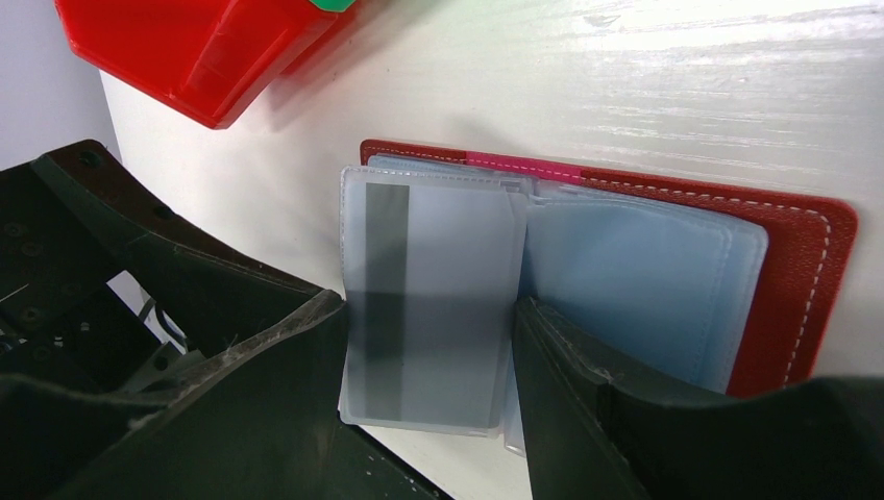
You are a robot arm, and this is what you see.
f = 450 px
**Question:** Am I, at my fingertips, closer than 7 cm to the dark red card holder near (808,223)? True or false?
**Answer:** false

